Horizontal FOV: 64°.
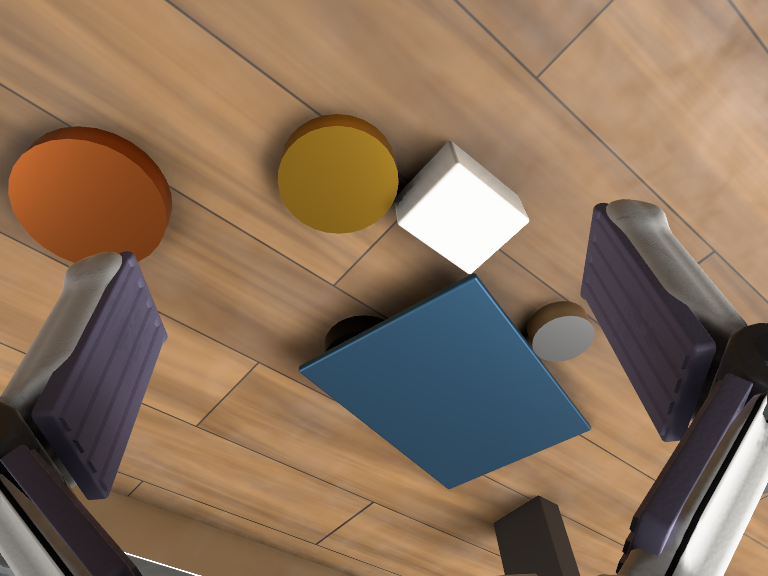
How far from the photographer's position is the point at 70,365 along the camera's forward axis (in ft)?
0.34

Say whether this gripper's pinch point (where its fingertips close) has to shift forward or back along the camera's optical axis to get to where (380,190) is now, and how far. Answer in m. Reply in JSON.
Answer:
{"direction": "forward", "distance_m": 0.214}

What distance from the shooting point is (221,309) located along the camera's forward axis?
0.42 metres

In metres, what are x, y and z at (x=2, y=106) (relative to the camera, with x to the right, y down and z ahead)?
(-0.202, -0.096, 0.324)

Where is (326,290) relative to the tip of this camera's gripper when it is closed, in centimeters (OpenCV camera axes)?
(-3.5, 0.6, 27.7)

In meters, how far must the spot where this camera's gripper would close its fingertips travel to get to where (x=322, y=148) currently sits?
0.21

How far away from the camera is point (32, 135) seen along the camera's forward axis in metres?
0.33

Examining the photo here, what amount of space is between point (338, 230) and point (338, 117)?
6.7 centimetres

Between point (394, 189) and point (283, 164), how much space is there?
6.4 centimetres

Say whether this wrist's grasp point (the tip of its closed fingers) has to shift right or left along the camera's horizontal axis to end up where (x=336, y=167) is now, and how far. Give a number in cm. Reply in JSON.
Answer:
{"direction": "left", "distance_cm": 2.3}

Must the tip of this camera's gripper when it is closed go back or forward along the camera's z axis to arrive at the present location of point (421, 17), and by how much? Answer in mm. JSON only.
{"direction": "forward", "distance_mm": 173}

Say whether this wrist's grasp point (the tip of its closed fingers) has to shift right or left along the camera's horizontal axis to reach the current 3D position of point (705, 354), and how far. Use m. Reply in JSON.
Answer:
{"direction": "right", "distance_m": 0.053}

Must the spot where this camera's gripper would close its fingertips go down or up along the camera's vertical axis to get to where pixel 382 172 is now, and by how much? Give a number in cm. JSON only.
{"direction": "up", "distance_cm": 6.1}

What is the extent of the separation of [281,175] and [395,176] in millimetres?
64

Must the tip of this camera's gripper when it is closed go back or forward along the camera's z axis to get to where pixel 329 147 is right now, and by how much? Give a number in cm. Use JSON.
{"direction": "forward", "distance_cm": 19.6}

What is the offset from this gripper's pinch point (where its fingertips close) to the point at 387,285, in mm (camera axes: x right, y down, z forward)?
(6, 2, 278)

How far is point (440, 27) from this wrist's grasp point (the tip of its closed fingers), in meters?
0.22

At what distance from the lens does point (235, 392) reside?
1.538ft

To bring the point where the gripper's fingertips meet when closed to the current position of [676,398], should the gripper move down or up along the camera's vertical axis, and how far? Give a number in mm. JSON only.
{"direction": "down", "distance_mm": 22}

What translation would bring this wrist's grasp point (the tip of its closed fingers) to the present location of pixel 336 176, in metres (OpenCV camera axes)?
(-0.023, -0.059, 0.207)
